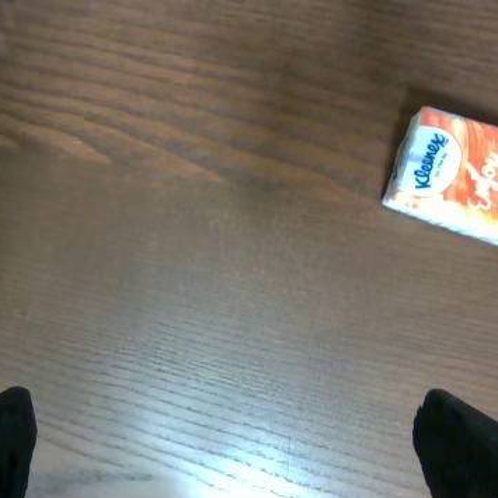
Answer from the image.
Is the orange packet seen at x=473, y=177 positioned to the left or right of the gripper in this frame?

The orange packet seen at x=473, y=177? right.

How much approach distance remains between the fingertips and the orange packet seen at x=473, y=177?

15.2 cm in the pointing direction.

